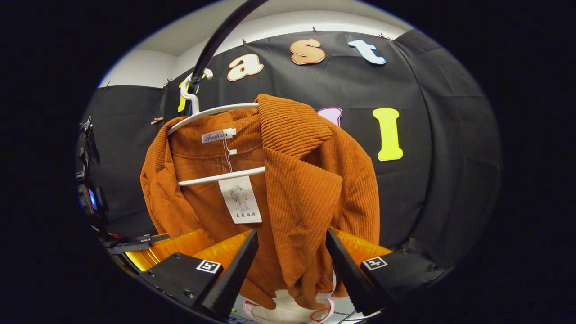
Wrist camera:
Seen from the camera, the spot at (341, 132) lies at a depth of 0.147 m.
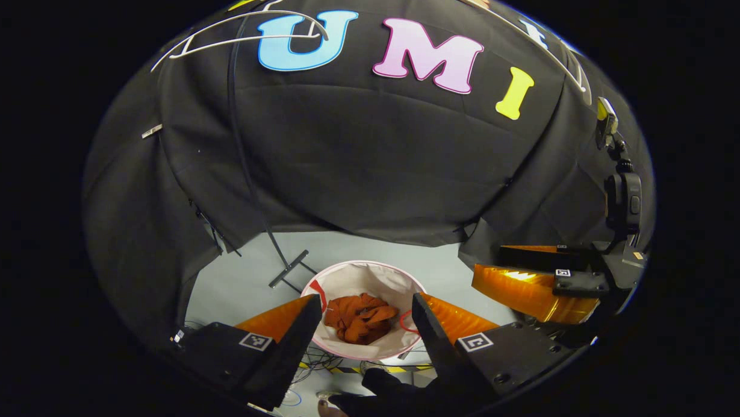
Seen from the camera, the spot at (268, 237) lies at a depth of 1.126 m.
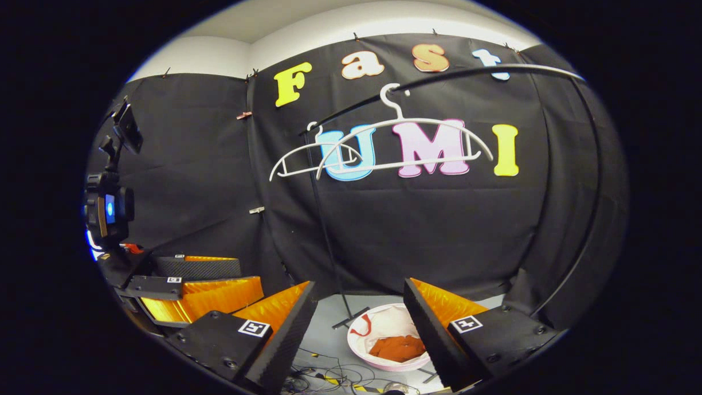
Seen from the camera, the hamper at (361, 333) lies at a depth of 0.537 m.
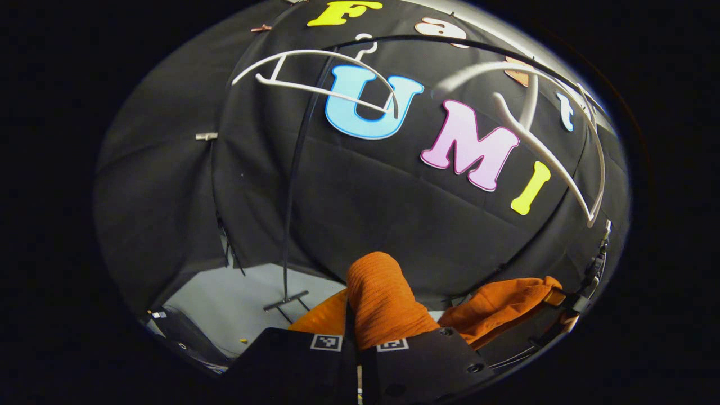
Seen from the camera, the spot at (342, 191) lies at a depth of 0.710 m.
